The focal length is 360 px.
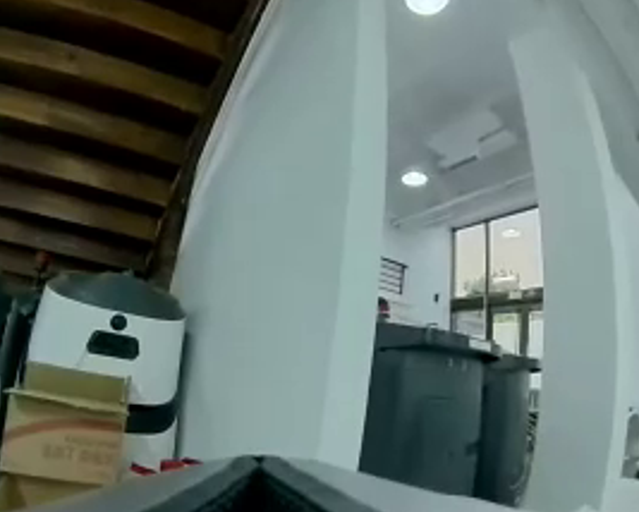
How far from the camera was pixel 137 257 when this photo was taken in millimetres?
2100

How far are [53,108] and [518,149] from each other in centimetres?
679.5

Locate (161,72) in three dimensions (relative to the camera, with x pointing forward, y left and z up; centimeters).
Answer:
(147.8, 69.9, 86.0)

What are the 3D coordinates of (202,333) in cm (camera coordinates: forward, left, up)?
(135.1, 45.9, -30.7)

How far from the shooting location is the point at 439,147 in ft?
20.952

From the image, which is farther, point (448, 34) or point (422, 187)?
point (422, 187)

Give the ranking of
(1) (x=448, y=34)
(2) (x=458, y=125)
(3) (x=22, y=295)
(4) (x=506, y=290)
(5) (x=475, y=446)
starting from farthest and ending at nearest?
(4) (x=506, y=290), (2) (x=458, y=125), (1) (x=448, y=34), (3) (x=22, y=295), (5) (x=475, y=446)

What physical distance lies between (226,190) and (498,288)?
6.452 meters

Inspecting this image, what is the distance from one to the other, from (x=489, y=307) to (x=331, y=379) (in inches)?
273.40

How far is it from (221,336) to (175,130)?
113.1 cm

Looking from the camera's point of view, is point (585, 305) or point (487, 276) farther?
point (487, 276)

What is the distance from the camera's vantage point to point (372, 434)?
854 mm

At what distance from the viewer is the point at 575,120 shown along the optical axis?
118.2 centimetres

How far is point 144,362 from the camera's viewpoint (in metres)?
1.035

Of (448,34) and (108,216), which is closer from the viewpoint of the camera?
(108,216)

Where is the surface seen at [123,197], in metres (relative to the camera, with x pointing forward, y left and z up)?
(1.774, 1.052, 0.334)

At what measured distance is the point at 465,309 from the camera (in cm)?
702.9

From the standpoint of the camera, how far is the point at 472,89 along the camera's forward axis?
16.700 feet

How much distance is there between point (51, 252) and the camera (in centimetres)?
181.2

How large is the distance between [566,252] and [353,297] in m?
0.898

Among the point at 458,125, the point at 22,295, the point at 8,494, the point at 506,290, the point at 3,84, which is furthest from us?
the point at 506,290

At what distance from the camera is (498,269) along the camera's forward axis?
679.1 cm

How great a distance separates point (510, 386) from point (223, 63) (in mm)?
1826
